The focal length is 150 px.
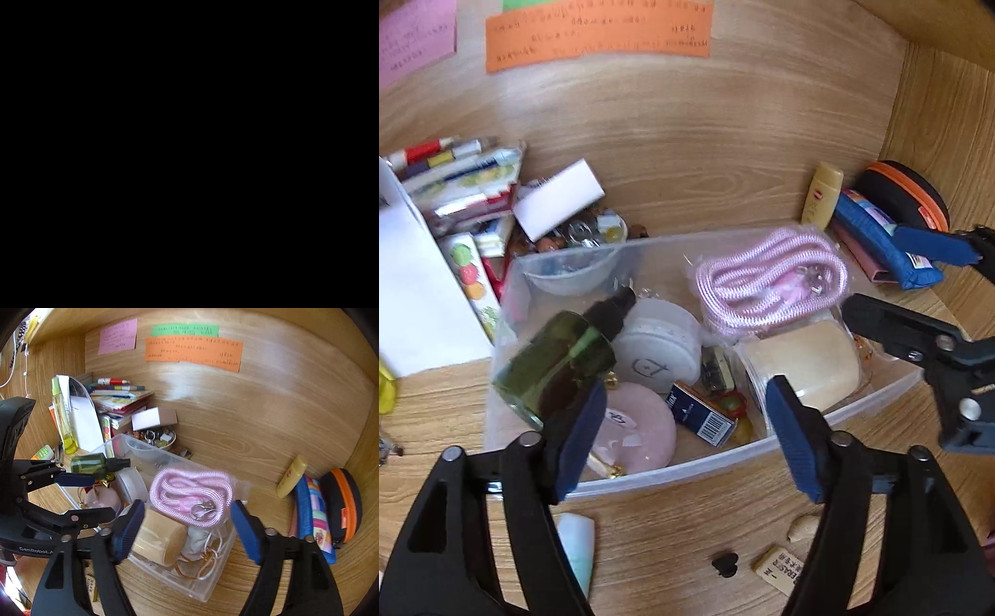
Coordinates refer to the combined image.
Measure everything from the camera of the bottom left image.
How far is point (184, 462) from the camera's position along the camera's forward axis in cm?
22.7

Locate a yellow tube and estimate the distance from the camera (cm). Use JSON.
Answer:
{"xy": [292, 476], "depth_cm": 23.9}

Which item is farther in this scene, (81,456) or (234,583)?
(81,456)

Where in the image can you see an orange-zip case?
(344, 505)

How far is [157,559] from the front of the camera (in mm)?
121

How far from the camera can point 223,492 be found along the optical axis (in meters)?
0.173

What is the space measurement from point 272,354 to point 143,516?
1.002 ft

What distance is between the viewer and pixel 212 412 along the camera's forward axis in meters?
0.287

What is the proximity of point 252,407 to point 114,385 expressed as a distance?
310 millimetres

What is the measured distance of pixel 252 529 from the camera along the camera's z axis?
0.075 meters

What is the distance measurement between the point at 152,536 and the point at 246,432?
0.258 m

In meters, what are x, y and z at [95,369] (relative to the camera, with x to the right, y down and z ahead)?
(-0.283, -0.295, 0.315)

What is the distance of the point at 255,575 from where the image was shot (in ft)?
0.518

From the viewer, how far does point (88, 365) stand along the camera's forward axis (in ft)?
1.013

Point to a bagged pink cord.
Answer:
(192, 495)

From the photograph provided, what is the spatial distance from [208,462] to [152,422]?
16.5 cm

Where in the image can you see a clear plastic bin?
(208,590)

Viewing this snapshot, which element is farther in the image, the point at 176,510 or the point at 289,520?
the point at 289,520

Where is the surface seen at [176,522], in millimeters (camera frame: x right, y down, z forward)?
(-12, 62, 150)

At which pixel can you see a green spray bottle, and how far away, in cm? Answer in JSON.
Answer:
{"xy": [95, 466], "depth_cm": 18.3}

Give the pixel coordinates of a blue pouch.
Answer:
(313,512)

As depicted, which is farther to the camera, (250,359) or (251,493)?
(251,493)

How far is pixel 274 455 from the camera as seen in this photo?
0.280 m
